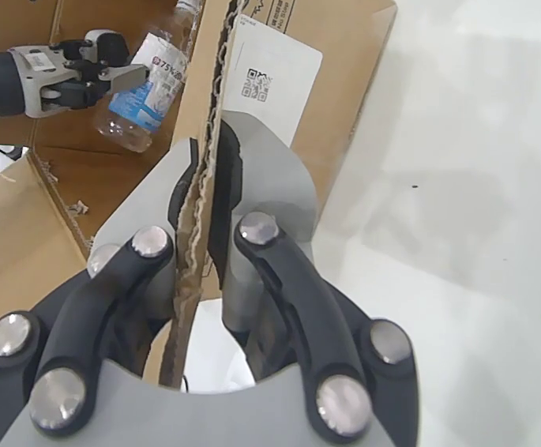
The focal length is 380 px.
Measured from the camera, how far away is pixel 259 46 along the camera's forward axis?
0.193 m

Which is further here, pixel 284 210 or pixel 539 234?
pixel 539 234

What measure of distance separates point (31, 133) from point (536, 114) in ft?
1.372

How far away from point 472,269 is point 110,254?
21.9 cm

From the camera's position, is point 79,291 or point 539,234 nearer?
point 79,291

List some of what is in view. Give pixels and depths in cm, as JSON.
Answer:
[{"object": "bottle", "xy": [155, 70], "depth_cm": 33.5}]

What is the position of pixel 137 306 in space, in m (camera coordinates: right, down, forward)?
(-0.028, 0.017, 0.081)

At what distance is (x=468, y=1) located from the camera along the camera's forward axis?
0.228 metres

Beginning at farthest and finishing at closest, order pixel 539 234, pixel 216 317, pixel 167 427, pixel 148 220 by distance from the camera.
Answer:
pixel 216 317 > pixel 539 234 > pixel 148 220 > pixel 167 427

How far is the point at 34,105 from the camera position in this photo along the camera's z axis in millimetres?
274

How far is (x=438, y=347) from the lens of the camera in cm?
25.2

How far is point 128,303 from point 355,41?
229 millimetres

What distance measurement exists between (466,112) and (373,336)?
0.208 metres

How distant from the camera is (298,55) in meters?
0.213

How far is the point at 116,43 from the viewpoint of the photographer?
33.9 centimetres

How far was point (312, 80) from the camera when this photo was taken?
231 mm

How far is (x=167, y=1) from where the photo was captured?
0.376 metres

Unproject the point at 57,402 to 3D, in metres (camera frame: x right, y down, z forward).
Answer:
(-0.032, 0.027, 0.057)
